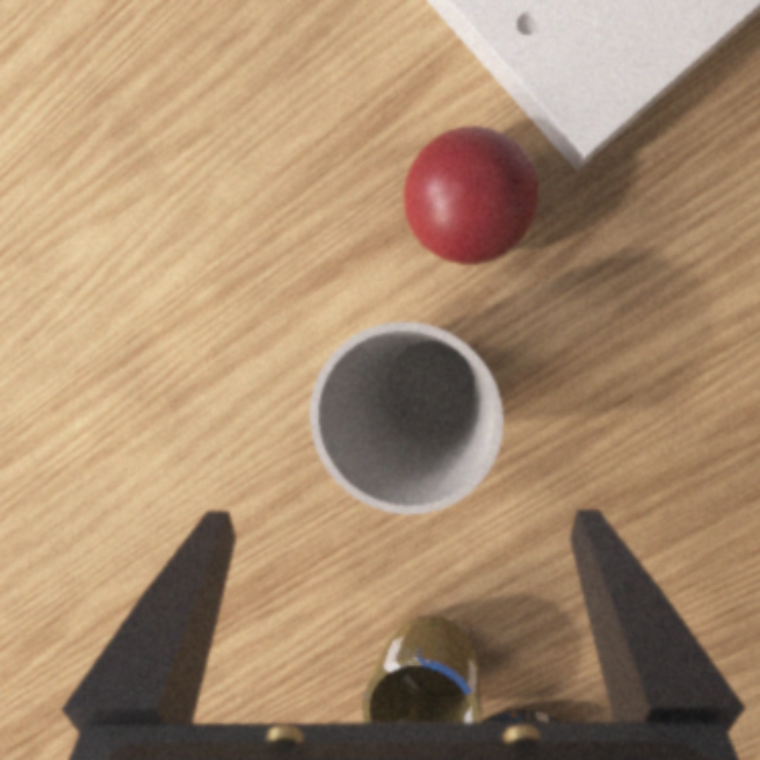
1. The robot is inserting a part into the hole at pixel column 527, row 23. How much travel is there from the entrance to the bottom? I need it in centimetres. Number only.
0.4
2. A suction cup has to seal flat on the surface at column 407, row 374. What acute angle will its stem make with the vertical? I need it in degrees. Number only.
0
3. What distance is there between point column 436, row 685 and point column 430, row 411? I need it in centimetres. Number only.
14.2
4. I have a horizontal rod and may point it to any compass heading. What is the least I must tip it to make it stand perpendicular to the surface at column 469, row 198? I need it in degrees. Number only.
80
